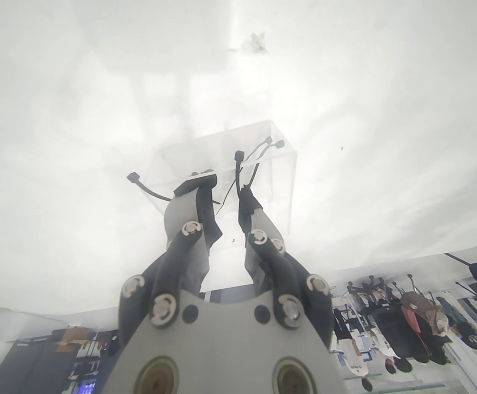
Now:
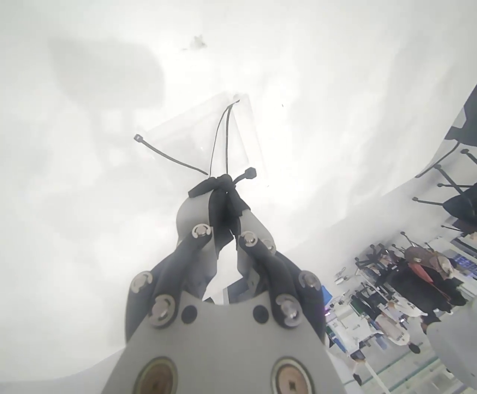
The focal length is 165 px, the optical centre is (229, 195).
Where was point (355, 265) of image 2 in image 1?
[346, 288]
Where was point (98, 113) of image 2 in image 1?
[101, 111]
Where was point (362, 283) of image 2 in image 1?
[346, 305]
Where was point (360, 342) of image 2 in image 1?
hidden
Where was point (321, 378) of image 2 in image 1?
on the gripper
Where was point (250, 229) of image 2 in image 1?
moved
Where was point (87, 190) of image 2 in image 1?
[80, 187]
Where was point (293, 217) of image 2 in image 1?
[302, 255]
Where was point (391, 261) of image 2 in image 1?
[384, 297]
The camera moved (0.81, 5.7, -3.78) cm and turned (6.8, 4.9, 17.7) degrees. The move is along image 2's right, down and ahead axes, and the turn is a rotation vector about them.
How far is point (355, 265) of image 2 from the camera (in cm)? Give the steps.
In image 1: (346, 288)
Lens distortion: small
Without the rotation = (346, 288) rotated by (-6.8, -4.9, -17.7) degrees = (357, 269)
Parallax in y = 269 - 265 = 4 px, too small to triangulate
Depth ≈ 312.4 cm
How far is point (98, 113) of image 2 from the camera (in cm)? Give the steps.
In image 1: (101, 111)
Lens distortion: small
Without the rotation = (101, 111) rotated by (-6.8, -4.9, -17.7) degrees = (65, 174)
Parallax in y = 174 - 113 = 61 px
Pixels from centre = 174 - 195 = -21 px
Depth = (focal length · move down - pixels from centre · move ahead) / parallax = (165 · 5.7 - (-21) · (-3.78)) / 61 = (940.5 - 79.38) / 61 = 861.12 / 61 = 14.1 cm
